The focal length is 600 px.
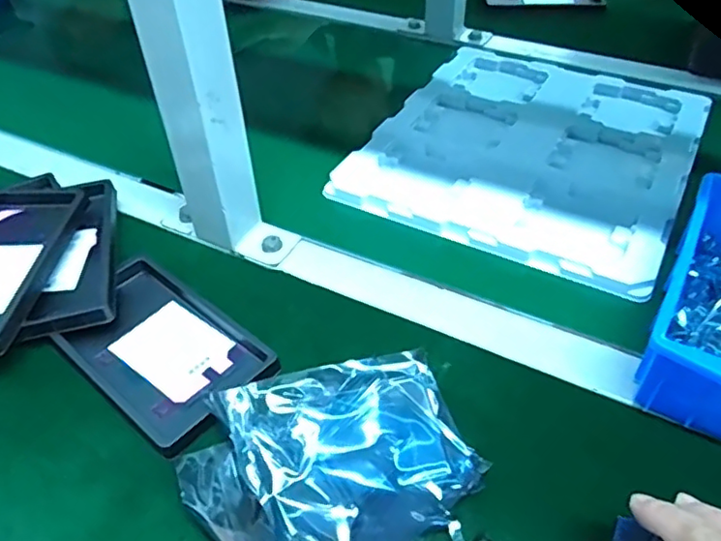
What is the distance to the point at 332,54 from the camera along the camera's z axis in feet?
4.542

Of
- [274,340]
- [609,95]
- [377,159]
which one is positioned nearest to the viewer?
[274,340]

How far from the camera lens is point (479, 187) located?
52.8cm

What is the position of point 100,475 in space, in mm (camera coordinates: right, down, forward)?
(-150, 118, 340)

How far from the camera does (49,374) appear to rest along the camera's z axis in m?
0.394

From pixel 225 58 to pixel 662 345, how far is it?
0.324 metres

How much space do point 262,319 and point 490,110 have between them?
1.143ft

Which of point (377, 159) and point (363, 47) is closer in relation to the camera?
point (377, 159)

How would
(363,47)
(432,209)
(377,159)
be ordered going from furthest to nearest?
1. (363,47)
2. (377,159)
3. (432,209)

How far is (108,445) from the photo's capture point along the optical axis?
0.356 meters

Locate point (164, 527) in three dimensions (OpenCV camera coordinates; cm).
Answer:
(-10.5, 13.7, 31.5)

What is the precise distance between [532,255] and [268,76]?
3.631 feet

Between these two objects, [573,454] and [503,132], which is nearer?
[573,454]

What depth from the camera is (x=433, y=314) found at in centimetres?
43.5

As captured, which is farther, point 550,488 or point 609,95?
point 609,95

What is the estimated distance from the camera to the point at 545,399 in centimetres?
37.8

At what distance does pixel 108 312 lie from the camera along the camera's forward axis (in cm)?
40.8

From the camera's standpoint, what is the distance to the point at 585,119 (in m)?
0.620

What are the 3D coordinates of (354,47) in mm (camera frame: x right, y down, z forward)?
(-13, -500, 1360)

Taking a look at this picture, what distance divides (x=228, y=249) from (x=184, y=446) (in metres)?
0.182

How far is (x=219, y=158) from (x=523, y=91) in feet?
1.300

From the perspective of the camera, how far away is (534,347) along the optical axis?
16.01 inches

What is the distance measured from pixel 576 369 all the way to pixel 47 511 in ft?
1.078
